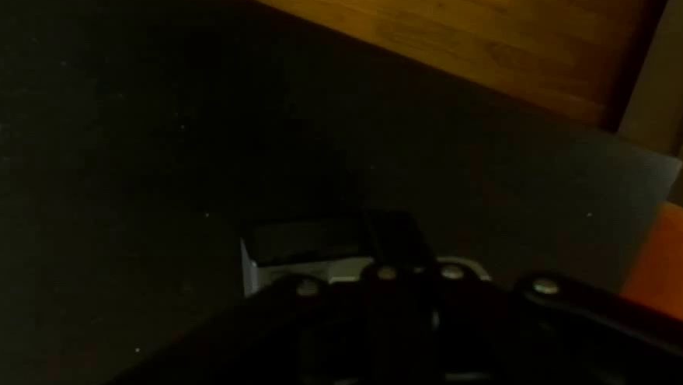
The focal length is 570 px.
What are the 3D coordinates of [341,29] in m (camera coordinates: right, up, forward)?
(-0.001, 0.324, 1.126)

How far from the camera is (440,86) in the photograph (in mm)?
196

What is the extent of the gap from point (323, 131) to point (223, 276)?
6.0 cm

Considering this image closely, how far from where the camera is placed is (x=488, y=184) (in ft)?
0.691

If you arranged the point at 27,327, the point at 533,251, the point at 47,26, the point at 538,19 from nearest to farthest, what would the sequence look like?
the point at 47,26 → the point at 27,327 → the point at 533,251 → the point at 538,19

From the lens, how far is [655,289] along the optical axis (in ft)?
2.027

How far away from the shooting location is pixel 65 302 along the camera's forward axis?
0.182m

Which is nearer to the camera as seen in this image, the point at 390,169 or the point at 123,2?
the point at 123,2

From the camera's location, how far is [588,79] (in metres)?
1.305

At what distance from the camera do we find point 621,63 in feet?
4.307

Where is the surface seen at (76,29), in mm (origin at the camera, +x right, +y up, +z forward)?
(-78, 48, 159)

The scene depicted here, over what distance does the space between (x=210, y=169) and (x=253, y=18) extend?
0.050 metres

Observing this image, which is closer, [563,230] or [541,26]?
[563,230]

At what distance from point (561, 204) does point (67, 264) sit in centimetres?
17.6

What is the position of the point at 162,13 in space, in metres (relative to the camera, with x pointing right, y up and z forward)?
(-0.054, 0.053, 0.165)

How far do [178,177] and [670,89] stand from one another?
41.90 inches

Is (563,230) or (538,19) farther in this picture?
(538,19)

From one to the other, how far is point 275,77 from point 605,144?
0.410 feet

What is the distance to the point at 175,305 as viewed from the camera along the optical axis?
0.193 m

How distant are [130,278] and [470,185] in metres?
0.123

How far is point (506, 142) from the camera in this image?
0.682 ft

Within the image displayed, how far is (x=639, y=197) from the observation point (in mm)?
228

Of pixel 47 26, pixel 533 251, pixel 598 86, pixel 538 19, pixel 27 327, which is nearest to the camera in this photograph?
pixel 47 26
